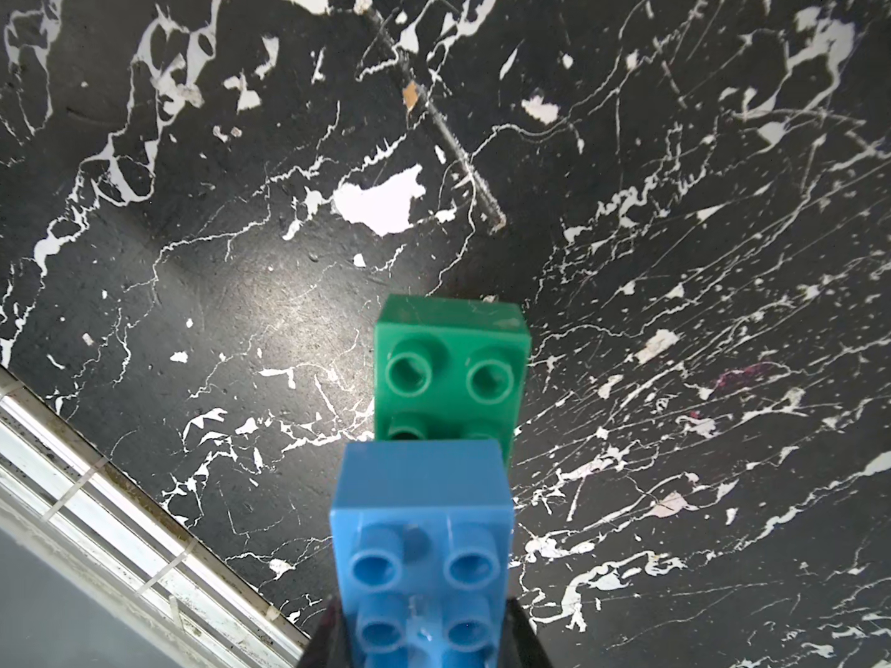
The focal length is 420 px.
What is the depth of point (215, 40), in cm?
16.6
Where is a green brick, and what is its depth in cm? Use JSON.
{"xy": [450, 347], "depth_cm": 8.5}
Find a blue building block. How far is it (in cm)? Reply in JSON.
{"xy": [420, 505], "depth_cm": 7.1}
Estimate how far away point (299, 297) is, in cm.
20.4
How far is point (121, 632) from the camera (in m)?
0.308
